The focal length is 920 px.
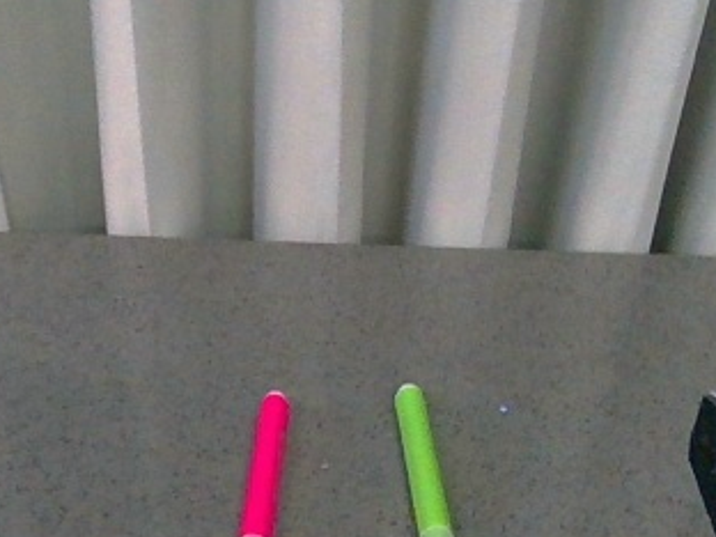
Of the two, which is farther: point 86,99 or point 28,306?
point 86,99

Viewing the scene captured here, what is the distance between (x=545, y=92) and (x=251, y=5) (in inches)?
8.20

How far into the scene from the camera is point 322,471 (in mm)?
465

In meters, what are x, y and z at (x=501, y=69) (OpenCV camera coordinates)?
(0.090, -0.127, 0.592)

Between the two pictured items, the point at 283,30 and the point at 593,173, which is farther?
the point at 593,173

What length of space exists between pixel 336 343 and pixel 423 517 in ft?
0.49

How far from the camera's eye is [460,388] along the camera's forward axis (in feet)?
1.74

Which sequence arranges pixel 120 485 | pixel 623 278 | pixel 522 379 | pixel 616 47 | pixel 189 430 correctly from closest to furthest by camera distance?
pixel 120 485
pixel 189 430
pixel 522 379
pixel 616 47
pixel 623 278

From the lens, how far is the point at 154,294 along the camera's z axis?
58.8cm

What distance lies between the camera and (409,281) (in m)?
0.62

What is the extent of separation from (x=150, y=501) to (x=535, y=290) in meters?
0.30

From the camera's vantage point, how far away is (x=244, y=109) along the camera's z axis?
2.084 feet

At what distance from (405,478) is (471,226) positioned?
24.5 cm

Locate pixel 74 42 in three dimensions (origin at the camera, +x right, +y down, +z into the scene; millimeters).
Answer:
(-193, -154, 596)

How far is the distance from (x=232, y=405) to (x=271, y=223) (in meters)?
0.19

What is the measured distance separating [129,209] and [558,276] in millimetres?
300

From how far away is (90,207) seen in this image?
0.68 meters

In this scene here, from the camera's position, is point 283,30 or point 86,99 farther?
point 86,99

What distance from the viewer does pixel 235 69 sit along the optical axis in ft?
2.02

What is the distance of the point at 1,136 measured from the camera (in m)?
0.62

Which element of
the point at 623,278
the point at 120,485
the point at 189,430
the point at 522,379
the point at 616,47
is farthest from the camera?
the point at 623,278

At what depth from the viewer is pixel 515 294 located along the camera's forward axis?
24.44 inches

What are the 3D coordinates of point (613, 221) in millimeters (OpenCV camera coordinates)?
(176, -34, 665)
